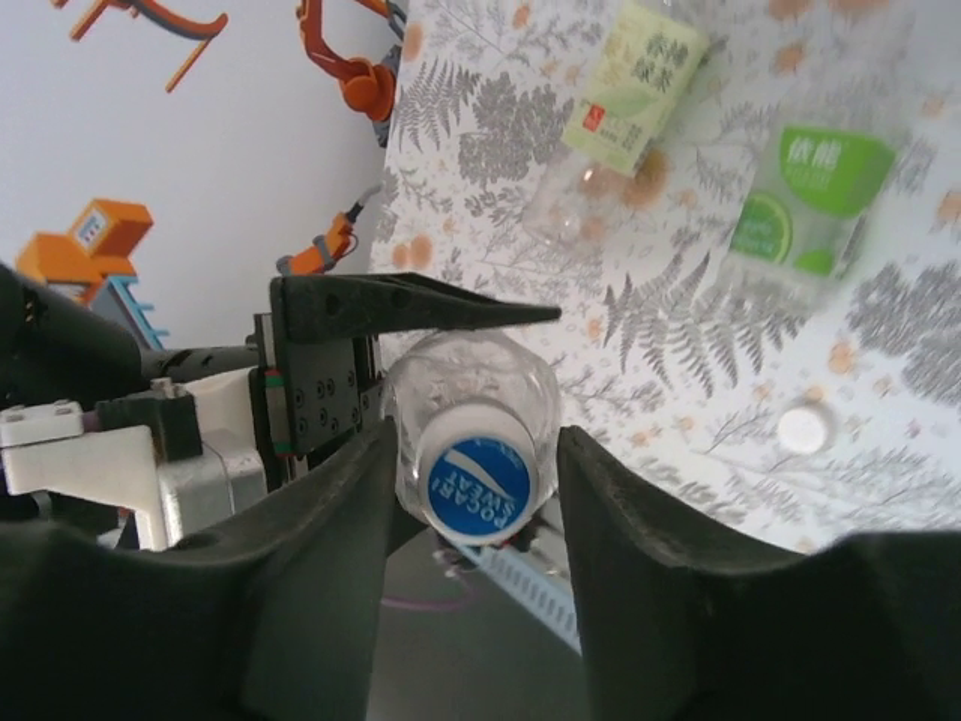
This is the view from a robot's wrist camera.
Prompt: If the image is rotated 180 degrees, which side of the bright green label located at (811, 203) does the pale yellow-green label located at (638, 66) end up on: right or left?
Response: Right.

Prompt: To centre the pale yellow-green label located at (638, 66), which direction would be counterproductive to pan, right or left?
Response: Left.

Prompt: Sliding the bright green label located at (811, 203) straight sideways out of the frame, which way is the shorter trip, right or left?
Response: Right.

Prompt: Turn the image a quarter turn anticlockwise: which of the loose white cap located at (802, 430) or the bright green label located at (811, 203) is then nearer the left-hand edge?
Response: The bright green label.

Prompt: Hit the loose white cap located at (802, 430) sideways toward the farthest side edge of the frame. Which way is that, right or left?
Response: Left.

